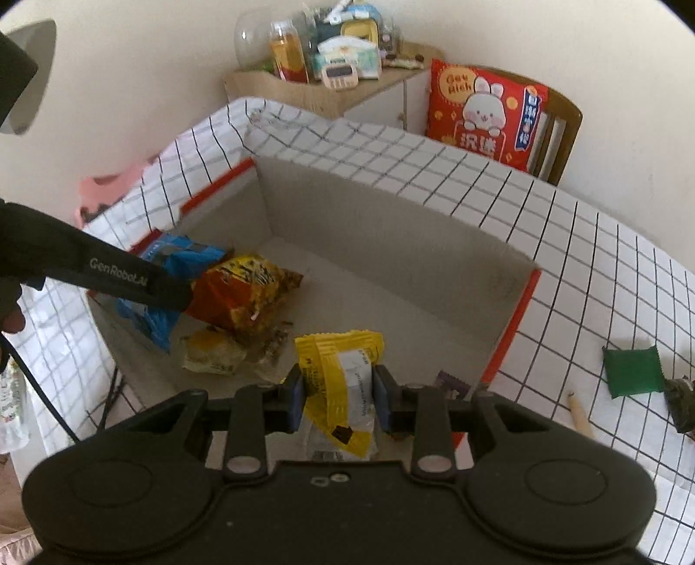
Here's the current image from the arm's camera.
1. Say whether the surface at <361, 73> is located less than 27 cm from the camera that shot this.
No.
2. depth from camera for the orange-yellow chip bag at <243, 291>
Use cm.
25.0 cm.
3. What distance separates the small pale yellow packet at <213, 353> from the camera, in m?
0.250 m.
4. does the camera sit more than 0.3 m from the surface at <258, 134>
Yes.
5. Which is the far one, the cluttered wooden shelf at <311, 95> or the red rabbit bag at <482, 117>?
The red rabbit bag.
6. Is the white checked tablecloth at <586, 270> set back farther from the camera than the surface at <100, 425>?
Yes.
